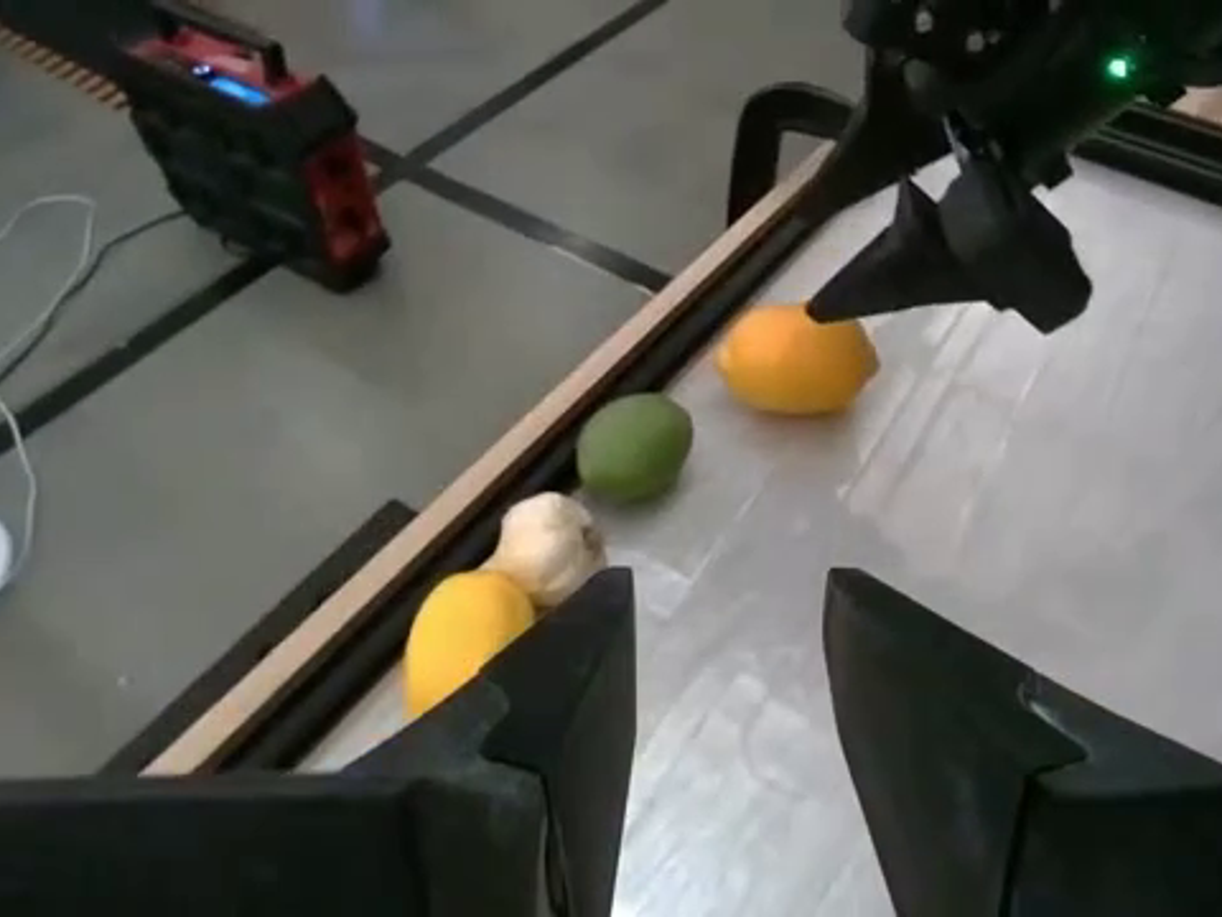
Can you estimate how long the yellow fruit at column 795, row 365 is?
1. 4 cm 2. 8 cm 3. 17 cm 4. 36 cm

2

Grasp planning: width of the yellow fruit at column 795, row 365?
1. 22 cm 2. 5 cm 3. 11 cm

2

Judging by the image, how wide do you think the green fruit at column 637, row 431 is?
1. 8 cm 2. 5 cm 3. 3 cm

2

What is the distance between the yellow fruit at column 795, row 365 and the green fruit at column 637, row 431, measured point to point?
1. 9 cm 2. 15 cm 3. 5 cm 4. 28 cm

1

